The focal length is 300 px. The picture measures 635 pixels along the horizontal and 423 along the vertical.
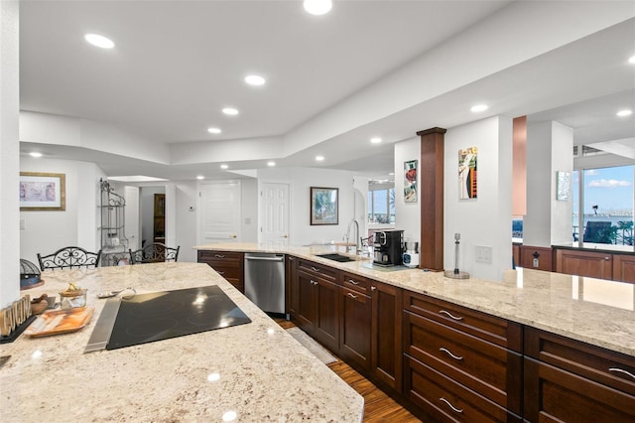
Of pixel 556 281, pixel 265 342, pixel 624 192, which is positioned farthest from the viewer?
pixel 624 192

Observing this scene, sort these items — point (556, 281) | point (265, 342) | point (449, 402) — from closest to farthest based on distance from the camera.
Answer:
1. point (265, 342)
2. point (449, 402)
3. point (556, 281)

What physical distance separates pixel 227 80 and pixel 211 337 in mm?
2020

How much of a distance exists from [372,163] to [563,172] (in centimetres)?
300

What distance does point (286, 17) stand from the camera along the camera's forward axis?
1612 mm

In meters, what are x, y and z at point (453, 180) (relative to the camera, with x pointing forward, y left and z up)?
(2.62, -1.20, 0.28)

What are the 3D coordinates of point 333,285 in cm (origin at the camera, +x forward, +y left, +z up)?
(294, -16, -73)

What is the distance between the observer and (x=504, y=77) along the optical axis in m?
1.66

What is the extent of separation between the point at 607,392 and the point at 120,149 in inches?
188

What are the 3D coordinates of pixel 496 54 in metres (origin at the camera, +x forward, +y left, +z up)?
(1.58, -0.95, 0.84)

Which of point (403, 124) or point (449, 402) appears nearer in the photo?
point (449, 402)

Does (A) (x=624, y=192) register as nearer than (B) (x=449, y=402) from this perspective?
No

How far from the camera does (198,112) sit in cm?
320

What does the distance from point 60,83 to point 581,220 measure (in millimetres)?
7804

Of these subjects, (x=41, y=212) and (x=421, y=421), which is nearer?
(x=421, y=421)

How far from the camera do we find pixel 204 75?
2.34 m

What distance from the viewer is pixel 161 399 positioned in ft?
2.63

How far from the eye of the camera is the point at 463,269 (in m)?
2.55

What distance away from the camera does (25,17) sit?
161 centimetres

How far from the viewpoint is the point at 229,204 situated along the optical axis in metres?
6.50

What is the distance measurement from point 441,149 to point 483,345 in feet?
5.47

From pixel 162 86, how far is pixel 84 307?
6.12 ft

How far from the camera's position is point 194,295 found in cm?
180
